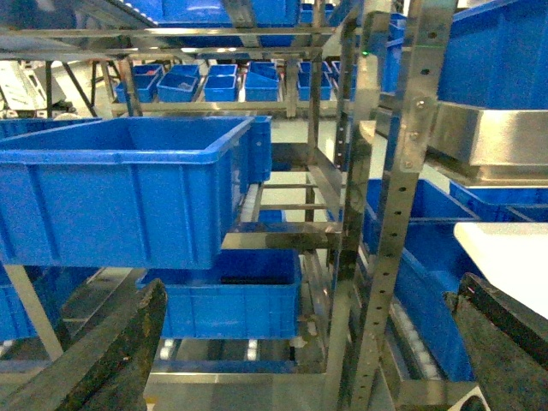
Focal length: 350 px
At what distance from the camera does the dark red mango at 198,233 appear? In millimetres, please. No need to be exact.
I don't see a dark red mango.
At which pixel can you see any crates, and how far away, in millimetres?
120,187, 448 millimetres
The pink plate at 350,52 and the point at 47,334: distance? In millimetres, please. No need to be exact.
I can't tell, because I don't see any pink plate.
